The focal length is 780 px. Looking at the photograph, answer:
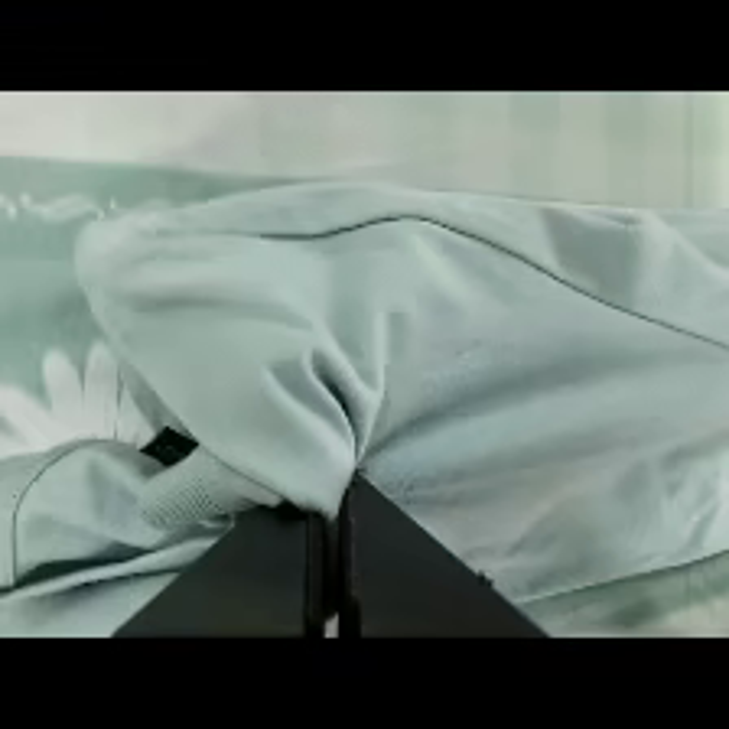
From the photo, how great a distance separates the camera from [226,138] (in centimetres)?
35.6

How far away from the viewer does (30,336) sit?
1.028 feet

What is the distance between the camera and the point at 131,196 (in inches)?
13.18

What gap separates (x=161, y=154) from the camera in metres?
0.341

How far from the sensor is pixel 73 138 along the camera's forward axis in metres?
0.322

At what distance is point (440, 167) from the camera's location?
0.416 m

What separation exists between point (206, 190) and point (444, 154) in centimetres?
13.7

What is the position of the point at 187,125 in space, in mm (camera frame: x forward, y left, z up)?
(347, 68, 112)

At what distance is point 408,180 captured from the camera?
15.94 inches

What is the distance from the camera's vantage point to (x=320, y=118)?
1.248ft

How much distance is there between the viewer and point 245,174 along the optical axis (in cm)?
36.1

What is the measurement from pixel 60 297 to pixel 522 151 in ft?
0.881

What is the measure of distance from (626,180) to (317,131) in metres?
0.217

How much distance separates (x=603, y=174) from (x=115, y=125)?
11.56 inches

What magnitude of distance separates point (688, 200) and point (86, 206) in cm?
38.7

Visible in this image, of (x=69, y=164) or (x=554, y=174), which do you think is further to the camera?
(x=554, y=174)

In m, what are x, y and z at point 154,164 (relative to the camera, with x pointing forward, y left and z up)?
(0.340, 0.080, 0.093)

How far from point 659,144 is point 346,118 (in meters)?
0.232

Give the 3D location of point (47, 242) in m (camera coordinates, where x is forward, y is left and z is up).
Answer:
(0.318, 0.119, 0.055)

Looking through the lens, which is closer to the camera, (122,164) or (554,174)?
(122,164)

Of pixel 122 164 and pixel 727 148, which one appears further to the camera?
pixel 727 148
